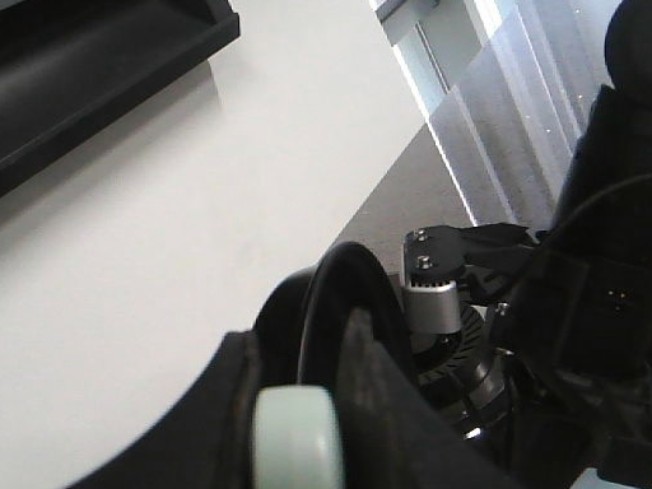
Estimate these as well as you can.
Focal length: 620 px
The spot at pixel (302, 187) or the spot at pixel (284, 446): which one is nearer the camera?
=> The spot at pixel (284, 446).
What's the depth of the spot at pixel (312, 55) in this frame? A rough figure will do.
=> Roughly 909 mm.
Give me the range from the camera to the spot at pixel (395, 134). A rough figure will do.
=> Estimated at 1051 mm.
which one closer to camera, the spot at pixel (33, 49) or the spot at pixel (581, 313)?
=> The spot at pixel (581, 313), I think.
